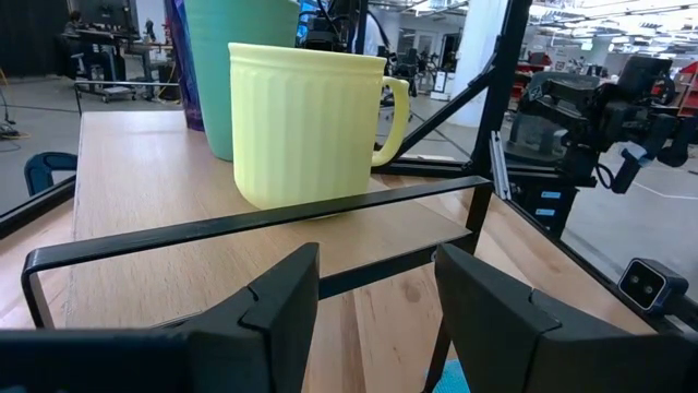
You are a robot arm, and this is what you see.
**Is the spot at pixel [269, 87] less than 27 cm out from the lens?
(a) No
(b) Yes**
(b)

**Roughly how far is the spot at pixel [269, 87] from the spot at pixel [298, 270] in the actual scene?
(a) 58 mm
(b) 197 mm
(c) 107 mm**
(c)

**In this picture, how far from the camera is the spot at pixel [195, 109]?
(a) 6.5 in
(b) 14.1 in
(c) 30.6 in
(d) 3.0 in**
(b)

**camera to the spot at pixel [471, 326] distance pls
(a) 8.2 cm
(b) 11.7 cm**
(a)

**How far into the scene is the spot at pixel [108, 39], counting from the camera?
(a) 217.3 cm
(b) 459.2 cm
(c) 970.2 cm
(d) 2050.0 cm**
(b)

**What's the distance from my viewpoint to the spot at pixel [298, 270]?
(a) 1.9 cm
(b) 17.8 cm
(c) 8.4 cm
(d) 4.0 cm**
(c)

